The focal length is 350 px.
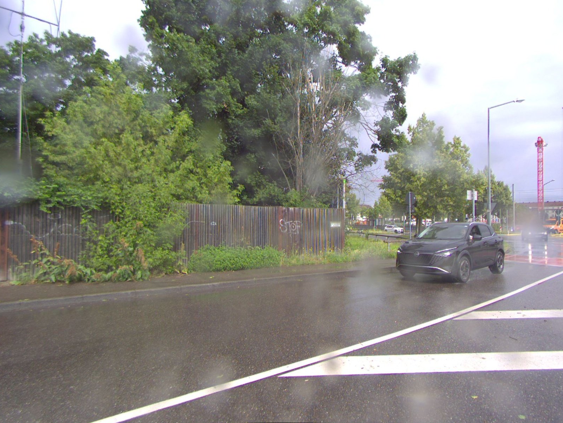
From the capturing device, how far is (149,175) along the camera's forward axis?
38.9ft

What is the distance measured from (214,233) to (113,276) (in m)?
3.51

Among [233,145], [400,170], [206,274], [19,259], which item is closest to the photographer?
[19,259]

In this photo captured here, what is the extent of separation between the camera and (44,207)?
8823 millimetres

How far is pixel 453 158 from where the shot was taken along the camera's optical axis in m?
27.8

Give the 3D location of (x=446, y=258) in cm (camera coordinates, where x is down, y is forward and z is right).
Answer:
(126, 955, 457)

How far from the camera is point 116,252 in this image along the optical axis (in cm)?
913

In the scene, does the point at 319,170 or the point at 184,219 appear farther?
the point at 319,170

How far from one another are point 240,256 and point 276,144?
741 centimetres

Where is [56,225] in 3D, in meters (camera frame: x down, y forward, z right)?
(0.35, 8.99, -5.78)

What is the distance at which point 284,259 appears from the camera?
40.6ft

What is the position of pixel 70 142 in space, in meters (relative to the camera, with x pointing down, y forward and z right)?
(-2.20, 11.63, -7.00)

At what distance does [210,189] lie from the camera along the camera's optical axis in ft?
40.1

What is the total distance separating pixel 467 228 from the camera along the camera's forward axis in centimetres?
1108

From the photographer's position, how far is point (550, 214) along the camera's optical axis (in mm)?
54275

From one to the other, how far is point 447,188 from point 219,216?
26.4m

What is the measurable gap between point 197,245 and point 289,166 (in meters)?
5.93

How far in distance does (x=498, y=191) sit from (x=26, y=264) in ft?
296

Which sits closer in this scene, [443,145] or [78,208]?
[78,208]

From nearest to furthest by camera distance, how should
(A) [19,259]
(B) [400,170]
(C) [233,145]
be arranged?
(A) [19,259] → (C) [233,145] → (B) [400,170]

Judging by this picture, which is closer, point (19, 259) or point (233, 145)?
point (19, 259)

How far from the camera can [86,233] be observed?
9.36m

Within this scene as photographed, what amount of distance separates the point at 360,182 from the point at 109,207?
10.6 meters
